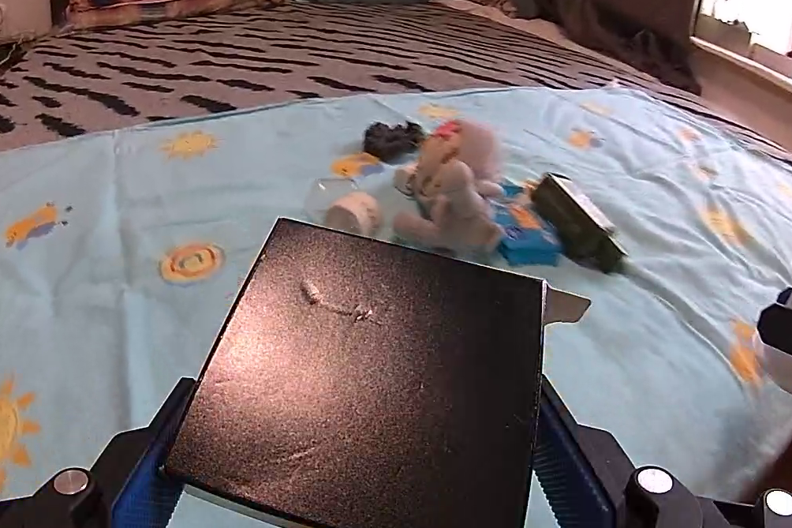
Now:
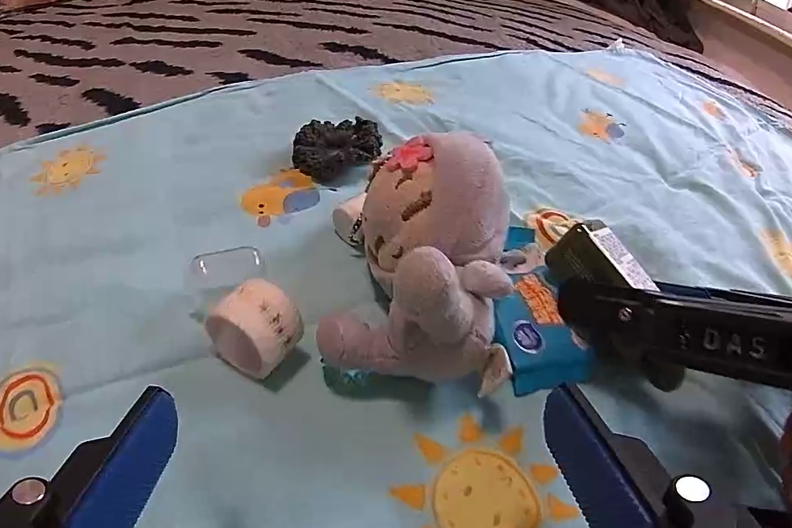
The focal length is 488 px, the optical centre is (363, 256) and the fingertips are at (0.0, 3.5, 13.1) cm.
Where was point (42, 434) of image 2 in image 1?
[211, 272]
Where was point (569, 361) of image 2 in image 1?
[542, 249]
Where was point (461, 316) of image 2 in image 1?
[474, 199]
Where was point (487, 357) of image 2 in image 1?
[489, 231]
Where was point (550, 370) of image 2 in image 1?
[529, 252]
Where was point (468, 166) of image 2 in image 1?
[482, 137]
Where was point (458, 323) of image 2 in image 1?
[473, 203]
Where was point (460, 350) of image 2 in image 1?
[473, 223]
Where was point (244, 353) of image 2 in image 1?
[350, 225]
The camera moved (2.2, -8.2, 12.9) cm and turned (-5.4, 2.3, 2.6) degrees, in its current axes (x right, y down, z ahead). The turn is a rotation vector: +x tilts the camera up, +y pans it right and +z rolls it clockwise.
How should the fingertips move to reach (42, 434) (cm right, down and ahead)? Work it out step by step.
Match in image 1: (211, 272)
Lens distortion: too large to triangulate
Estimated depth: about 15.4 cm
Right of the camera: about -12.9 cm
Down from the camera: about 7.1 cm
Offset = (right, down, depth) - fingertips = (-12.9, 7.1, 15.4) - (0.0, 3.5, 13.1) = (-12.9, 3.6, 2.3) cm
Between the fingers? no
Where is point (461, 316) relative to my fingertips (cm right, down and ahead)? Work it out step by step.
Match in image 1: (474, 199)
Lens distortion: small
With the camera's turn undone = (474, 199) rotated by (5.4, -2.3, -2.6) degrees = (451, 148)
Parallax in y = 148 - 316 = -168 px
Pixels from centre = 148 - 256 = -108 px
Depth = (focal length * move down - pixels from centre * move ahead) / parallax = (488 * (-8.2) - (-108) * 12.9) / (-168) = (-4001.6 - (-1393.2)) / (-168) = -2608.4 / (-168) = 15.5 cm
Right of the camera = (x - centre x) * depth / focal length = (461 - 363) * 15.5 / 488 = 3.1 cm
Down from the camera = (y - centre y) * depth / focal length = (316 - 256) * 15.5 / 488 = 1.9 cm
Offset = (right, down, depth) - fingertips = (3.1, 1.9, 15.5) - (0.0, 3.5, 13.1) = (3.1, -1.6, 2.4) cm
Between the fingers? no
